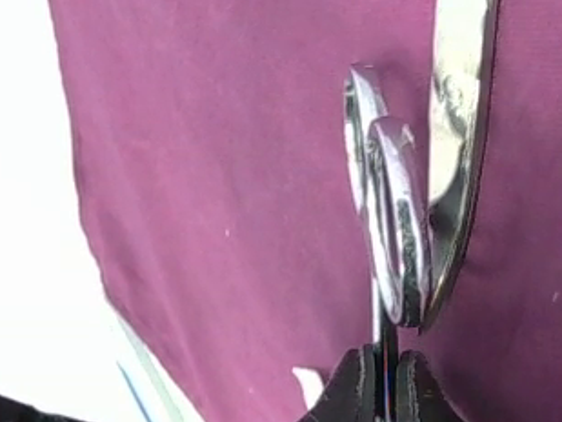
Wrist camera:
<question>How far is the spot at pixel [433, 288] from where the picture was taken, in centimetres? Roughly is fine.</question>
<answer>12 cm</answer>
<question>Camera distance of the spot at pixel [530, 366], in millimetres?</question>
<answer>111 mm</answer>
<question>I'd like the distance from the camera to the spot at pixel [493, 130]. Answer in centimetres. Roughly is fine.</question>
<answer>10 cm</answer>
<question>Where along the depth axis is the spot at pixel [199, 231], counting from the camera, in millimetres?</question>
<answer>262 mm</answer>
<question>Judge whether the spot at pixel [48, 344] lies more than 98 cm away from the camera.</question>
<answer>no</answer>
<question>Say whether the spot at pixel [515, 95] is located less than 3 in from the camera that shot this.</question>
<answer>no</answer>
